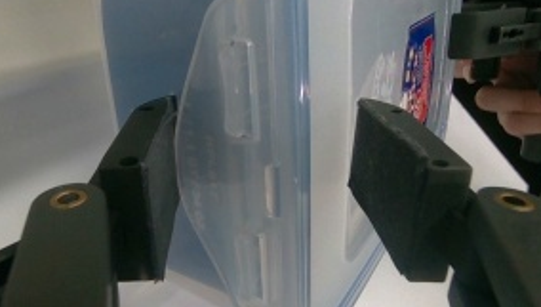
[request] depth of pixel x=376, y=122 relative to pixel x=540, y=220, how much more
I need it in m. Number only.
[reply] 0.03
[request] how far between pixel x=187, y=6 and pixel x=145, y=73
I need it in m. Number only.
[reply] 0.03
[request] depth of pixel x=145, y=73
I need it in m. Number only.
[reply] 0.12
[request] Compute the depth of pixel x=202, y=132 in camera coordinates. I need it in m. Number only.
[reply] 0.11
[request] What depth does the camera see pixel x=187, y=6 at? I need it in m. Number only.
[reply] 0.10
